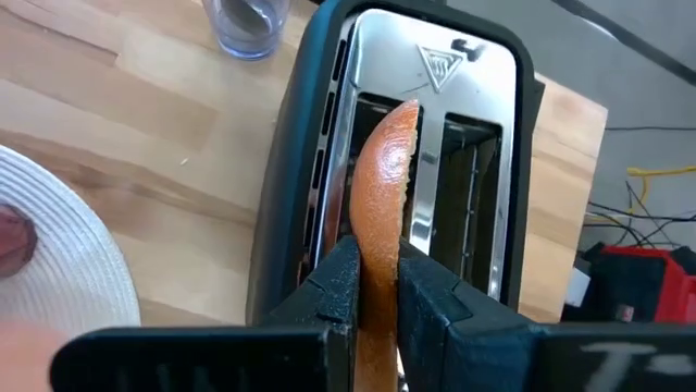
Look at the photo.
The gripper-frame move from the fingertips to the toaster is 0.4 inches right, 2.4 inches up and 3.6 inches forward.
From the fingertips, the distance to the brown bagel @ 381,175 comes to 1.0 inches.
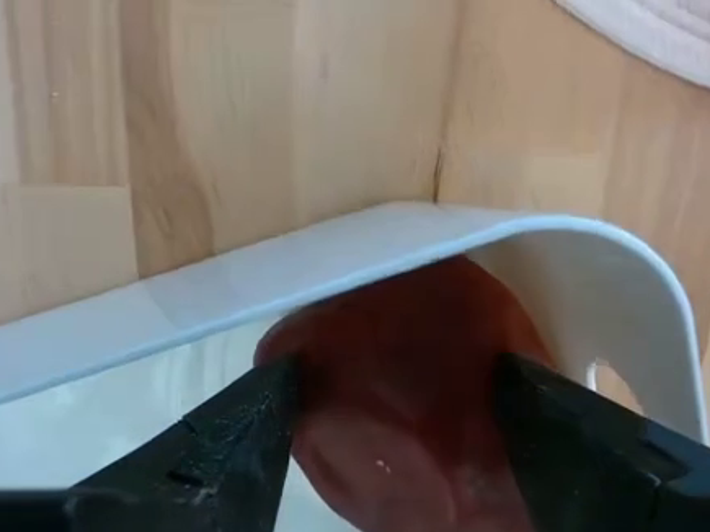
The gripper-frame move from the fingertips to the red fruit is 0.1 inches left, 0.3 inches down and 0.5 inches back.
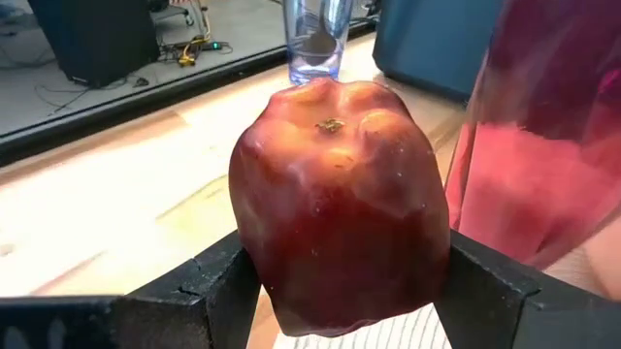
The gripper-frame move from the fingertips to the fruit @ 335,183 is 0.2 inches left, 1.3 inches up and 1.6 inches back.
